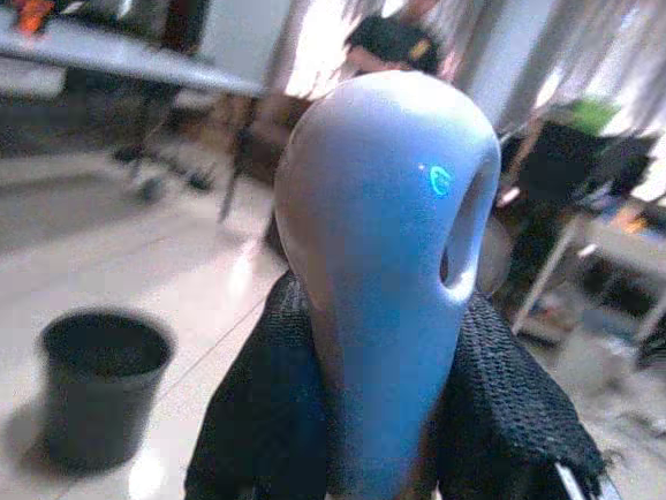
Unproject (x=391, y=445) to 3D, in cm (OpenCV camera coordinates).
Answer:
(0.8, 2.7, 6.6)

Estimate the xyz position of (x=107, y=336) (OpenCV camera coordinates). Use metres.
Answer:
(-0.457, 0.177, 0.942)

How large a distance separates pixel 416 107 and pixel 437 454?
0.168 feet

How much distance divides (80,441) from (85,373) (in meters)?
0.15

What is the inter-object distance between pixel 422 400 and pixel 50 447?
1002 millimetres

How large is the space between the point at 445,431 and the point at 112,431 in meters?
0.91

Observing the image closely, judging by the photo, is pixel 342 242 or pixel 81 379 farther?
pixel 81 379

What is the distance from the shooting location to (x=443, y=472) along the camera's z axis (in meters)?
0.07

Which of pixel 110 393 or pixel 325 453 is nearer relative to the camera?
pixel 325 453

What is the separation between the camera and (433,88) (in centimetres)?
6.5

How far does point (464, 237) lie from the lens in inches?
2.56

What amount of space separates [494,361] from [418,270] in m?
0.02

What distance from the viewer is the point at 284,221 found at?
0.209 feet

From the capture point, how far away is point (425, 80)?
0.220 feet

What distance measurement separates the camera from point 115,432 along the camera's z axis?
828 mm

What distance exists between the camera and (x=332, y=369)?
0.206ft

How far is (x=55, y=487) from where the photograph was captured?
820 mm

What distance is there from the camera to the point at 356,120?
60mm

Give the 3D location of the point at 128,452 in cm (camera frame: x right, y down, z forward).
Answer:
(-39.1, 38.6, 88.4)
